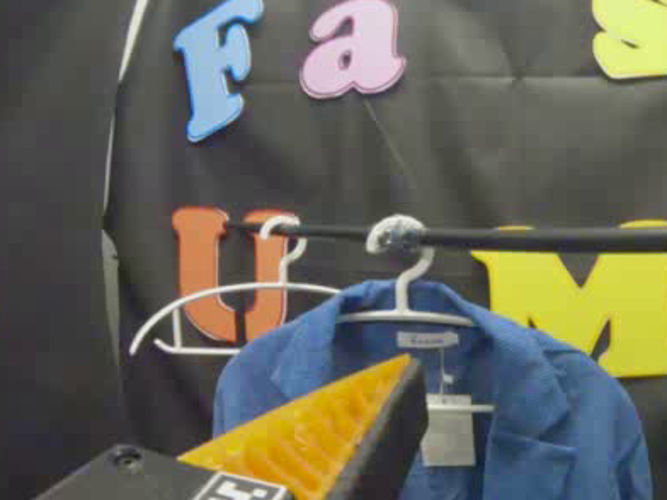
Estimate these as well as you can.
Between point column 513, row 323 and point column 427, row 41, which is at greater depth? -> Point column 427, row 41.
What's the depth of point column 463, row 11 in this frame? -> 935 millimeters.
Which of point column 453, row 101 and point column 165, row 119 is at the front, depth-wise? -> Point column 453, row 101.
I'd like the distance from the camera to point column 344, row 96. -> 1010 millimeters.
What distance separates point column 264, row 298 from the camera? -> 1060 millimeters.
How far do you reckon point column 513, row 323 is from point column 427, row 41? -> 721 millimeters.
